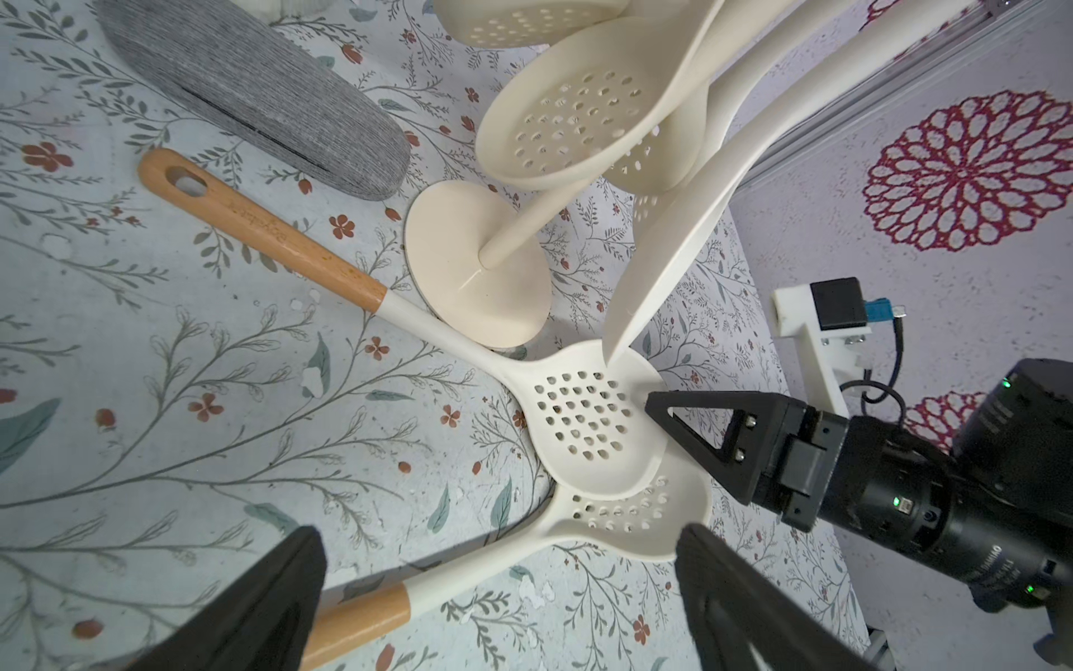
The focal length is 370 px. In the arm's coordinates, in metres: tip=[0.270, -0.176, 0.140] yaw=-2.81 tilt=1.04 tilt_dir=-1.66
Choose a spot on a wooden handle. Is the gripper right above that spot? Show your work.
Wooden handle: at (173, 178)
Where the gripper would land: (362, 532)
Offset right in the image ≈ -0.117 m
Offset up in the image ≈ 0.141 m
Image right, in the arm's axes = (cos(yaw), sin(yaw)) = (cos(-2.81), sin(-2.81)) = (-0.946, -0.326)
Image up, in the arm's axes = (-sin(yaw), cos(yaw)) = (0.326, -0.946)
Move = offset right · image right + offset up · image up = -0.117 · (-0.946, -0.326) + 0.141 · (0.326, -0.946) = (0.157, -0.095) m
New position = tip + move = (0.270, -0.176) + (0.157, -0.095) = (0.427, -0.271) m
Length of the move = √(0.157² + (-0.095)²) = 0.184 m
Lined up (within 0.02 m)? 0.184 ≥ 0.02, so no
